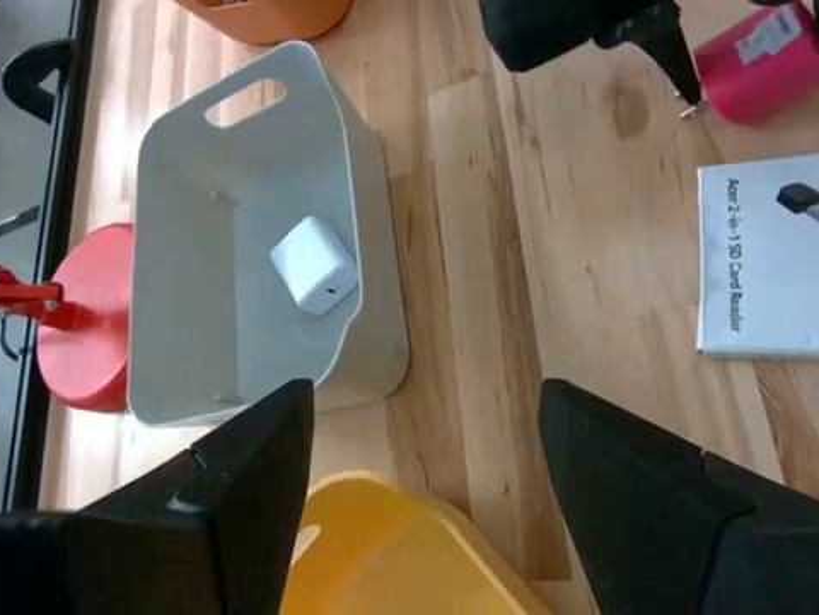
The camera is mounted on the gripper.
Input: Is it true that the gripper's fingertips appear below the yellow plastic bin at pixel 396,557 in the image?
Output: No.
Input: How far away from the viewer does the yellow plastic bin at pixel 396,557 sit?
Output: About 28.3cm.
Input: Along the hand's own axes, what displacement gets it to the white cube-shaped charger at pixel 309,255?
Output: 5.7cm to the left / 2.5cm down / 22.3cm forward.
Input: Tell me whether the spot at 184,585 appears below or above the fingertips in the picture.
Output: Below.
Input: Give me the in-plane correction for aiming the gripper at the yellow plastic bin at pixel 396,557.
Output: 0.6cm to the left / 16.0cm down.
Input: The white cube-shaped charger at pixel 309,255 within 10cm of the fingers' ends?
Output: No.
